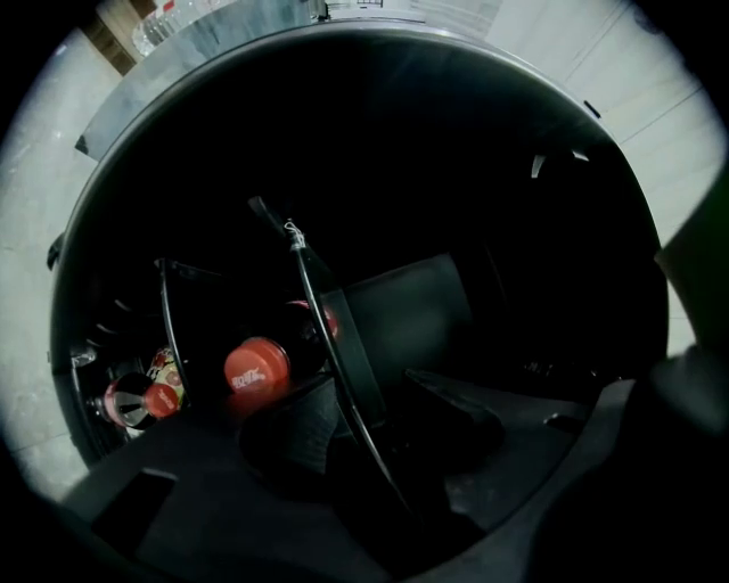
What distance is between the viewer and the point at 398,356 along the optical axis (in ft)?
1.06

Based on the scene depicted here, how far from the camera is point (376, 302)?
1.086 ft

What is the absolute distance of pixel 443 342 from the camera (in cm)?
32.7

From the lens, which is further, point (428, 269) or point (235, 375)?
point (428, 269)

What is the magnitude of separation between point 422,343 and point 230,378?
1.056 feet

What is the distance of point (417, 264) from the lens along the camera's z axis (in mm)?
338

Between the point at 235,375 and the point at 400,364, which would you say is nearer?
the point at 235,375

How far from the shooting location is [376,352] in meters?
0.32

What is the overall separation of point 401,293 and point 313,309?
10.02 inches

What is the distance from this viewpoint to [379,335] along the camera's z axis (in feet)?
1.07

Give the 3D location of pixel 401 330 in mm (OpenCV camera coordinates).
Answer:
(68, 81, 328)

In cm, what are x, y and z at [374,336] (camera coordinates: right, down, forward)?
(1.4, 9.1, 32.6)

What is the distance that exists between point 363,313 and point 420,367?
0.16 m

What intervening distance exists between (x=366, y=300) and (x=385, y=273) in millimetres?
64

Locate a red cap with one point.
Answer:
(256, 368)

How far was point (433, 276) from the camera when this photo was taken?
0.34 m

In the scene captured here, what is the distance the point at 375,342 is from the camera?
0.33 metres
